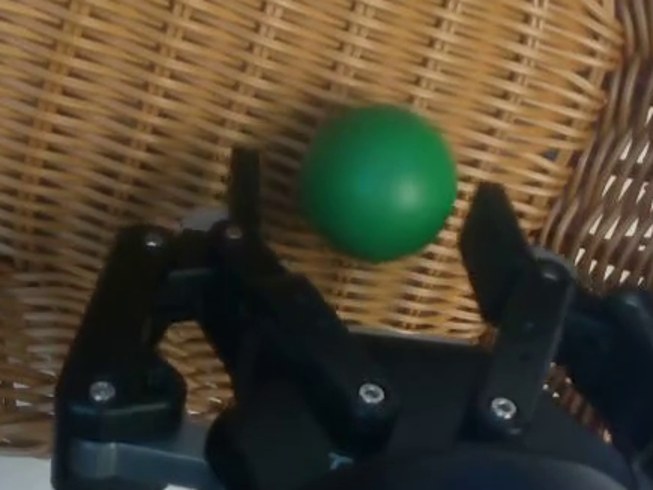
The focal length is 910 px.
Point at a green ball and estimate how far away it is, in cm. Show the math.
Pixel: (377, 178)
Edge pixels: (309, 148), (446, 216)
Size in the image = √((446 − 309)² + (216 − 148)²) = 153 px
Physical size ≈ 3.8 cm
Depth = focal length × physical size / size in the image = 910 × 3.8 / 153 = 22.6 cm
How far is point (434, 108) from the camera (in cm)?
27.5
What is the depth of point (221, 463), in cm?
14.3
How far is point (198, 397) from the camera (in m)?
0.273
